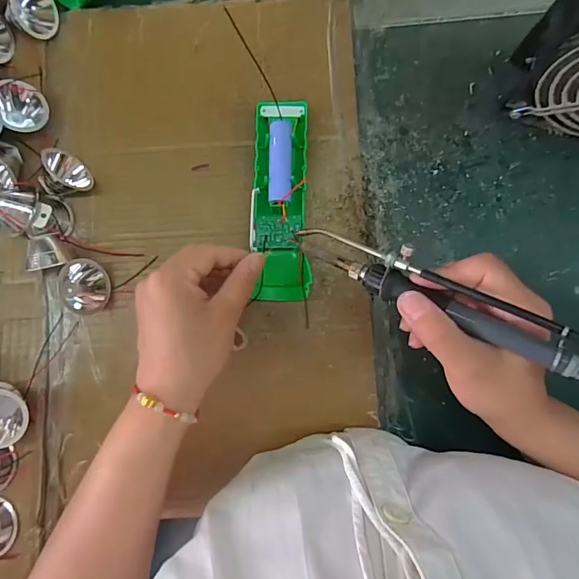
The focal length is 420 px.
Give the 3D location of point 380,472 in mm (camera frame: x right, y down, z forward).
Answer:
(52, 104, 251)

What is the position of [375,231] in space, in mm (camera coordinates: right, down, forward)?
(70, -49, 350)

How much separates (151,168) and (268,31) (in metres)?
0.154

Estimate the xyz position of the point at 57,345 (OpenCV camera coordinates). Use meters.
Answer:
(-0.190, 0.045, 0.334)

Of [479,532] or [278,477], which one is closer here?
[479,532]

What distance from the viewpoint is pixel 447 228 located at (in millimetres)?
352

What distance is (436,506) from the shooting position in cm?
22.6

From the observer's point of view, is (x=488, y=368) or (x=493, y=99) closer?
(x=488, y=368)

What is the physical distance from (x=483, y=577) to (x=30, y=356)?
32.9 cm

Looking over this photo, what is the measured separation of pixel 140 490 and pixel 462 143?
348 mm

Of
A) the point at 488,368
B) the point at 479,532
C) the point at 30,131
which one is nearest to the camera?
the point at 479,532

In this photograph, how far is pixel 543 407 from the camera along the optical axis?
0.866 ft

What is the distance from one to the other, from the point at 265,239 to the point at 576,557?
245mm

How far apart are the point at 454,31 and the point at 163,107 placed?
254mm

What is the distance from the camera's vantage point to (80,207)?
0.346 m

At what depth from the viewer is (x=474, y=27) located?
0.349 meters

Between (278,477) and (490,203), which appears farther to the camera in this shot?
(490,203)

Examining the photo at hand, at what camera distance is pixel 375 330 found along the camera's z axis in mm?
346

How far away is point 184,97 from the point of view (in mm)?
348

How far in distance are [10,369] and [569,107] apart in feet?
1.542

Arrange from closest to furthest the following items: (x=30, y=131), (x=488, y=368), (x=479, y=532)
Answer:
(x=479, y=532) → (x=488, y=368) → (x=30, y=131)

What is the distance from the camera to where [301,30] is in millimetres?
347

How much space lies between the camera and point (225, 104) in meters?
0.348
